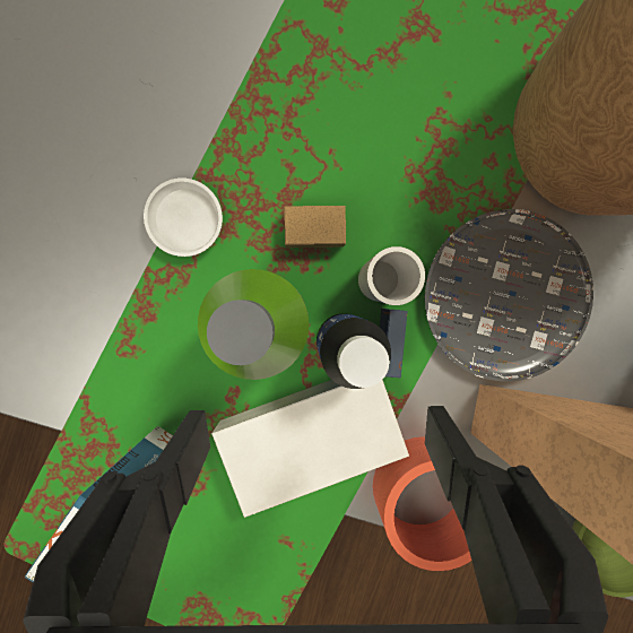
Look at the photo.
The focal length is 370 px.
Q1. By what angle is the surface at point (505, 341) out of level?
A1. Approximately 0°.

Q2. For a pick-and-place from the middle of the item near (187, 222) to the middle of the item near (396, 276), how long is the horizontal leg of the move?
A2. Approximately 17 cm.

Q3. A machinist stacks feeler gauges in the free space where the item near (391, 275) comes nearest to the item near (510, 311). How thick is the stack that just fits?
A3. Approximately 2 cm.

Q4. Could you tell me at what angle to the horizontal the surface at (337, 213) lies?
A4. Approximately 0°.

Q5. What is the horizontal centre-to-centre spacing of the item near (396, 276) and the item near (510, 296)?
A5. Approximately 11 cm.

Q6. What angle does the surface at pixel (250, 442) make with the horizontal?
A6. Approximately 0°.

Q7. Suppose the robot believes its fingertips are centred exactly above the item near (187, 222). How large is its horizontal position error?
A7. Approximately 17 cm.

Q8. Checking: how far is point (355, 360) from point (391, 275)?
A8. Approximately 13 cm.

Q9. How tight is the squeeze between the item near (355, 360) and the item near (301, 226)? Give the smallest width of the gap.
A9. Approximately 6 cm.

